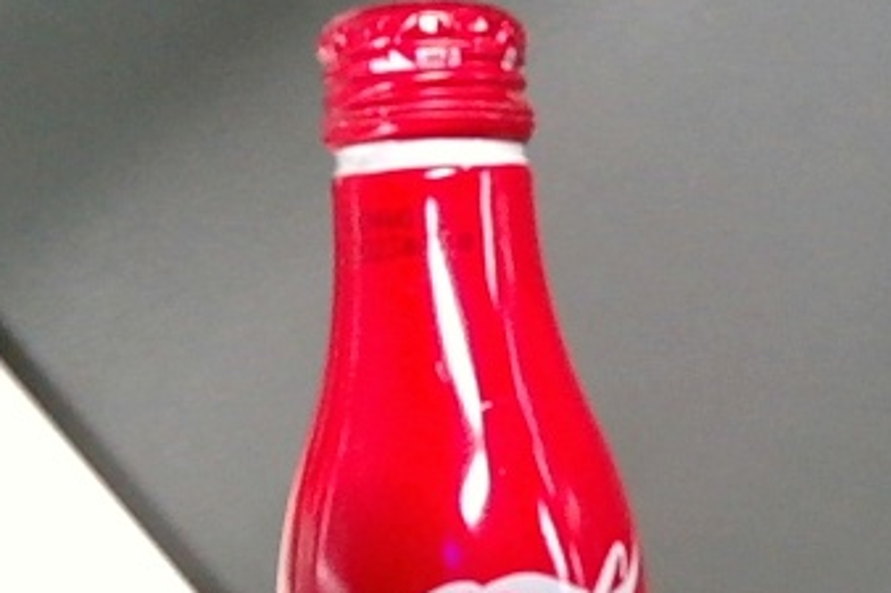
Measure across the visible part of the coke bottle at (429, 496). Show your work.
Physical span: about 4.5 cm
Edges: (291, 496), (626, 496)
Apparent span = 626 - 291 = 335 px
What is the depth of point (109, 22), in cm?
46.6
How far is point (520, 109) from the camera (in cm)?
13.5
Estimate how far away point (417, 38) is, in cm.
12.8
